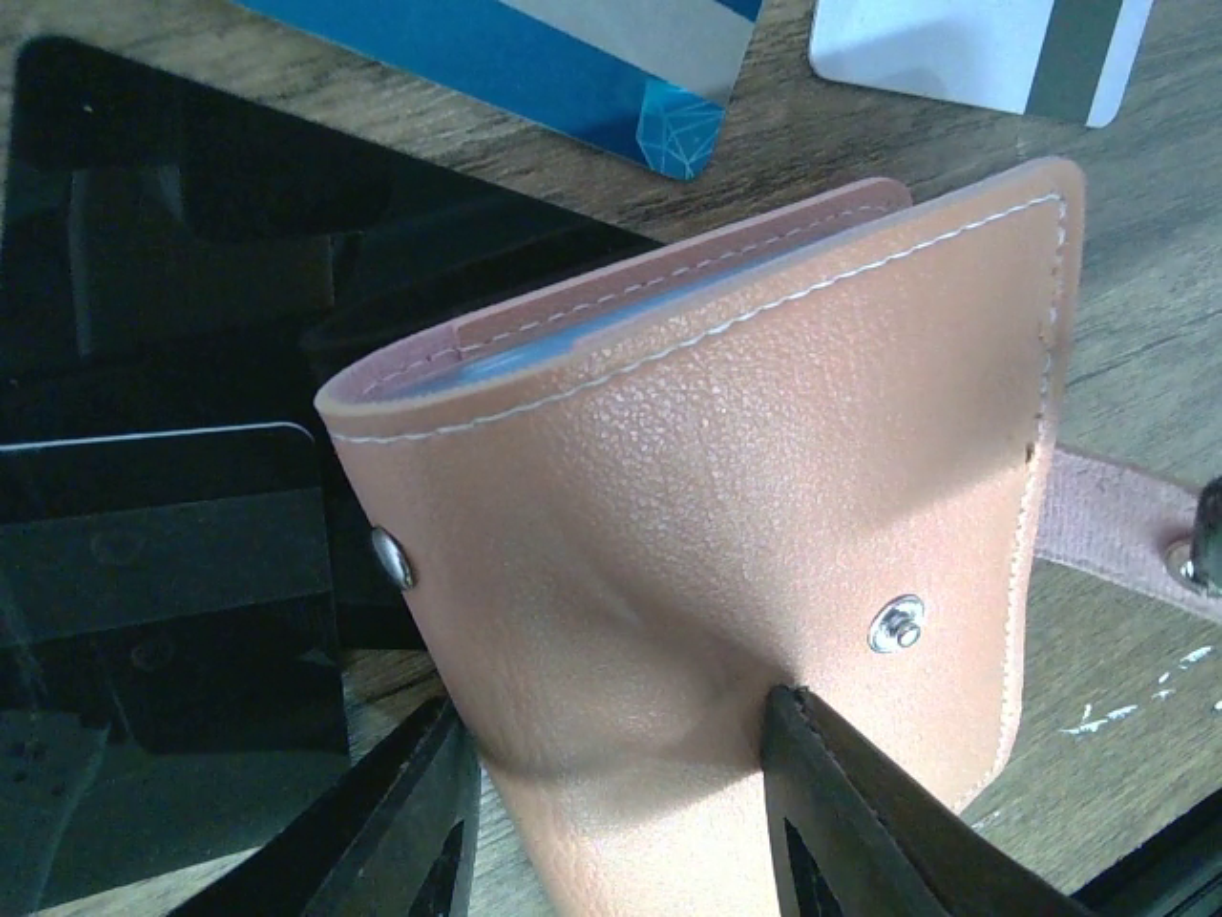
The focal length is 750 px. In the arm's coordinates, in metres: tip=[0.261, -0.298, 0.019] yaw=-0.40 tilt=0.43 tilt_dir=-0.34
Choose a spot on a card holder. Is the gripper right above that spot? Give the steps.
Card holder: at (726, 497)
Going straight down, the gripper lands at: (623, 737)
Offset right in the picture ≈ 0.007 m
Offset up in the picture ≈ 0.037 m
Picture right, in the arm's axes = (cos(yaw), sin(yaw)) = (cos(-0.40), sin(-0.40)) = (0.921, -0.389)
Picture up, in the arm's axes = (-sin(yaw), cos(yaw)) = (0.389, 0.921)
Move = offset right × picture right + offset up × picture up = 0.007 × (0.921, -0.389) + 0.037 × (0.389, 0.921) = (0.021, 0.031) m
Target = tip + move = (0.261, -0.298) + (0.021, 0.031) = (0.282, -0.267) m
Distance to move = √(0.021² + 0.031²) = 0.037 m
Lined up (within 0.02 m)? 0.037 ≥ 0.02, so no
